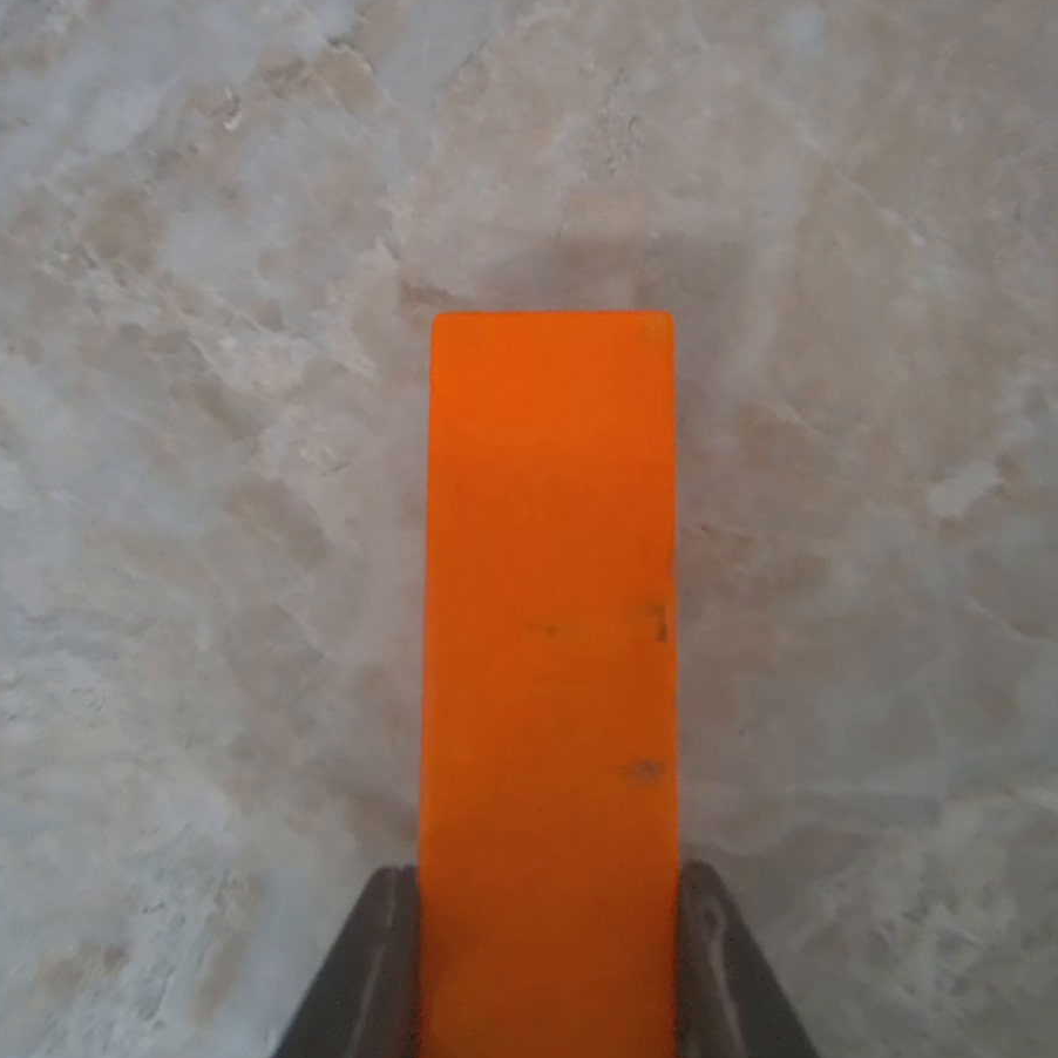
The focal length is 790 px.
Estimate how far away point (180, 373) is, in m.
0.12
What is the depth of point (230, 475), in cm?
11.7
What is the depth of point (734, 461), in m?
0.11
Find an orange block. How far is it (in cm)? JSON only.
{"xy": [550, 733], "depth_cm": 9.5}
